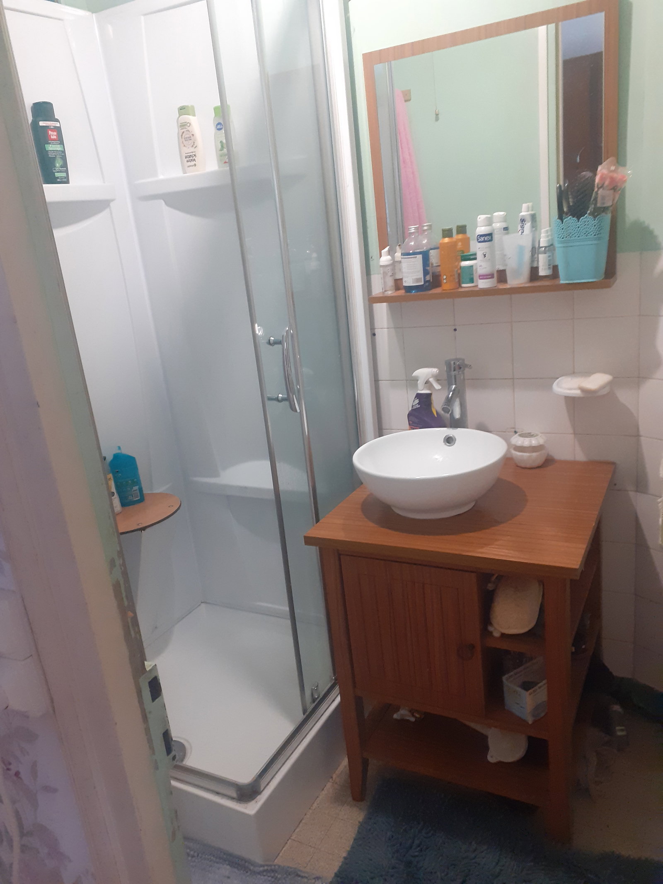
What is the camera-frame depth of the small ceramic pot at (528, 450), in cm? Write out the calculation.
Edges: (510, 450), (547, 450)
True span across the view ≈ 10.0 cm
Apparent span = 547 - 510 = 37 px
Focal length ≈ 690 px
Depth = focal length · true span / apparent span = 690 · 10.0 / 37 = 186.5 cm
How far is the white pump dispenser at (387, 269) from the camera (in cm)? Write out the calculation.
Edges: (385, 247), (390, 293)
True span across the view ≈ 12.1 cm
Apparent span = √((390 - 385)² + (293 - 247)²) = 46 px
Depth = focal length · true span / apparent span = 690 · 12.1 / 46 = 181.5 cm
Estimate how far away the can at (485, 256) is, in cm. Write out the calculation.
Edges: (484, 214), (487, 287)
True span across the view ≈ 17.8 cm
Apparent span = √((487 - 484)² + (287 - 214)²) = 73 px
Depth = focal length · true span / apparent span = 690 · 17.8 / 73 = 168.2 cm
